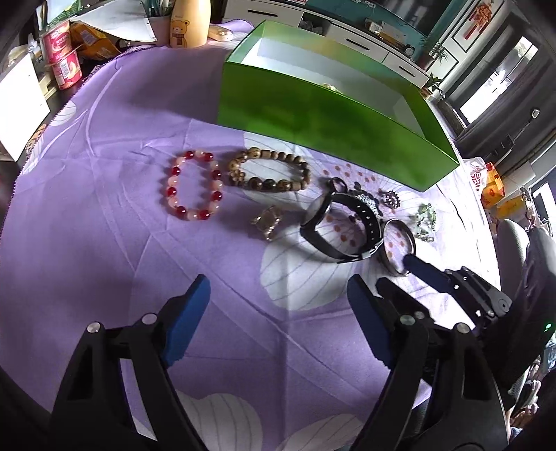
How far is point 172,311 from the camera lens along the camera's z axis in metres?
0.08

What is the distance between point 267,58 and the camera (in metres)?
0.28

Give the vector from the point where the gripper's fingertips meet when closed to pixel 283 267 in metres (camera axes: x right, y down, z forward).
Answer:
(0.004, 0.001, 0.027)

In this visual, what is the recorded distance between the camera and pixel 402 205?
0.23m

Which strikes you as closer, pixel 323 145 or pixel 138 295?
pixel 138 295

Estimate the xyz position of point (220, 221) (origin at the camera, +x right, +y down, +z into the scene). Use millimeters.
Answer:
(-43, 1, 157)

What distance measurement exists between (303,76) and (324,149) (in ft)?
0.55

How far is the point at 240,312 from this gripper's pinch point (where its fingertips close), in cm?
3.9

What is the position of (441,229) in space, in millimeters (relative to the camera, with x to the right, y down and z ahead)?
(228, 13, 235)

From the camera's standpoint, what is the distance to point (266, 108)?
172mm

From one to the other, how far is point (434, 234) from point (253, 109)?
26.2 cm

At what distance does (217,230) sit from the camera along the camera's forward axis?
154 mm

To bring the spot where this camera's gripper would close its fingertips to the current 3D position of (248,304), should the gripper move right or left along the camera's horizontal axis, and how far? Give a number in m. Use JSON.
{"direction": "left", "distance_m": 0.020}

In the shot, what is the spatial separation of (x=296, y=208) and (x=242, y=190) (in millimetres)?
48

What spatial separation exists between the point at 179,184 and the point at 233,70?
10.3 cm

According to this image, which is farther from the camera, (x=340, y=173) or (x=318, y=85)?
(x=340, y=173)

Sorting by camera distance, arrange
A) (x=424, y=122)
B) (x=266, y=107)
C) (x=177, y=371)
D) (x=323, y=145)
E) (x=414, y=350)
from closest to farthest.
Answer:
1. (x=414, y=350)
2. (x=177, y=371)
3. (x=266, y=107)
4. (x=323, y=145)
5. (x=424, y=122)

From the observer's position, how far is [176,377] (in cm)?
10.2

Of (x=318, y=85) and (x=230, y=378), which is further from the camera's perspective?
(x=318, y=85)

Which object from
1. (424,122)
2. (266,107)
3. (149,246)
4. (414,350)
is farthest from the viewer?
(424,122)

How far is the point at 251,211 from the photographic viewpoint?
0.17m

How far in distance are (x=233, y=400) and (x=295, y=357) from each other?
2.21 inches

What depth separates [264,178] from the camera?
0.18 meters

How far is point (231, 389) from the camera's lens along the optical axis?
0.359 feet

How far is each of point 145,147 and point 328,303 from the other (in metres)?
0.21

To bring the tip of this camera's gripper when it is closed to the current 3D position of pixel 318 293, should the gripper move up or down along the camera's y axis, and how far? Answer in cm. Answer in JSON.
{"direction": "down", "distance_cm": 2.2}

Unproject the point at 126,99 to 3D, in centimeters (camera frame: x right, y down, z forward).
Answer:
(-18.2, -14.5, 17.7)
